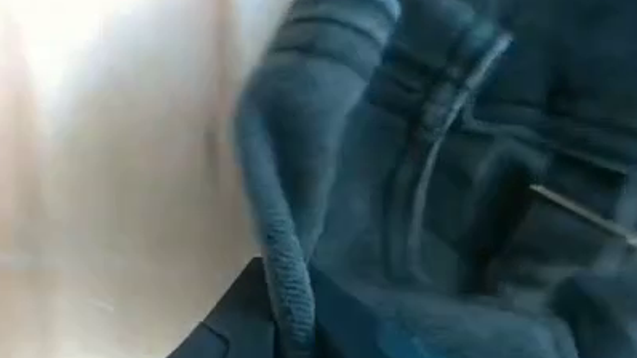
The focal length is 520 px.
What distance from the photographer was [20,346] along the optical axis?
99mm

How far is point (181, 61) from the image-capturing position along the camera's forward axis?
109 mm

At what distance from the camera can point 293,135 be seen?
111 mm

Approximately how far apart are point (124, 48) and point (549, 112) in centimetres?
9.8

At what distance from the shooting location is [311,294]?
3.37 inches

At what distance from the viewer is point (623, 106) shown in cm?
13.4

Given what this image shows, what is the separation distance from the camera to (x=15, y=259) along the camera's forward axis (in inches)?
3.87

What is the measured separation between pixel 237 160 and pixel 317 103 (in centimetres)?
2.1

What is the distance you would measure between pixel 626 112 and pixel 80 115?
0.407 feet

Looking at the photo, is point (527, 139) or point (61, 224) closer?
point (61, 224)

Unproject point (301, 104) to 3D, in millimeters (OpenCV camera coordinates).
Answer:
(-4, -15, 111)

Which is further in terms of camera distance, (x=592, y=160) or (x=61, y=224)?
(x=592, y=160)

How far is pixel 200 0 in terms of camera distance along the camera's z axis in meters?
0.110

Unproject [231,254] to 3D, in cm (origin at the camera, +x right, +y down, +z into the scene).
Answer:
(-2.0, 1.7, 11.5)

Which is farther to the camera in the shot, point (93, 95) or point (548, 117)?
point (548, 117)

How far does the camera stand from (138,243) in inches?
4.24

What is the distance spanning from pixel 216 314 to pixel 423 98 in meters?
0.072

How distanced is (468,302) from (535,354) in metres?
0.019

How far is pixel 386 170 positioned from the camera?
0.405 feet

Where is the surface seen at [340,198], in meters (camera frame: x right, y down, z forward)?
(0.004, 0.005, 0.119)

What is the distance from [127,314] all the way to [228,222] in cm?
3.0
